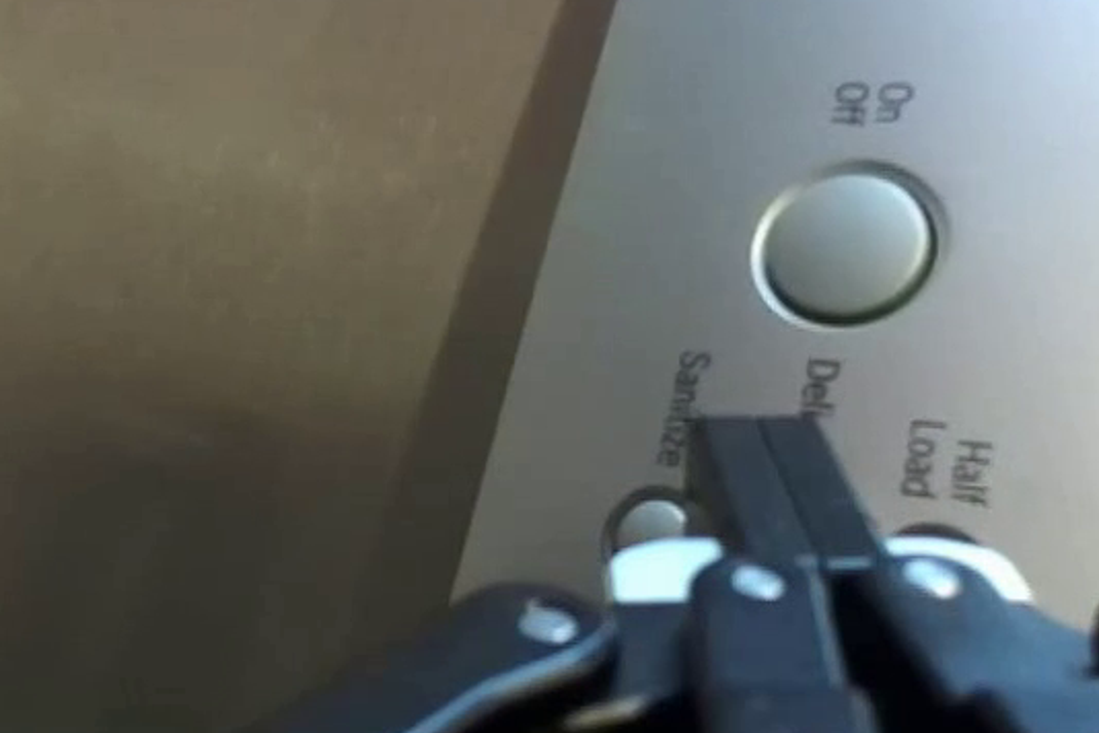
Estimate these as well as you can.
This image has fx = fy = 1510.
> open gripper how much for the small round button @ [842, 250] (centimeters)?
about 2.2 cm
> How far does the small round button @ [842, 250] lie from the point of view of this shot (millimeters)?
about 195 mm
